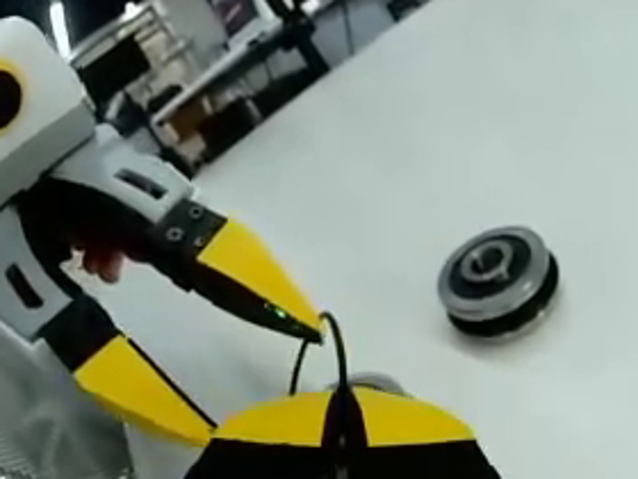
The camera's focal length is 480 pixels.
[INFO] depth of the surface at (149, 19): 403 centimetres.
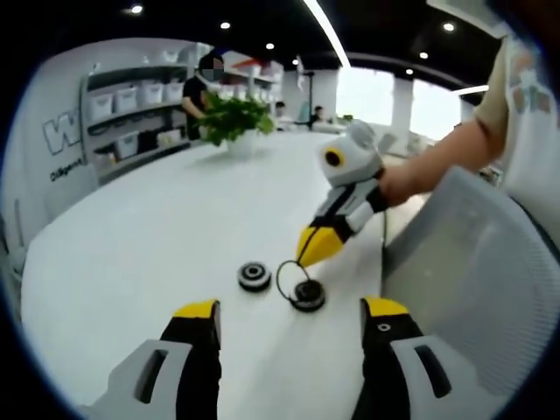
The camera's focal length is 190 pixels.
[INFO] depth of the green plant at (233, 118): 68 centimetres.
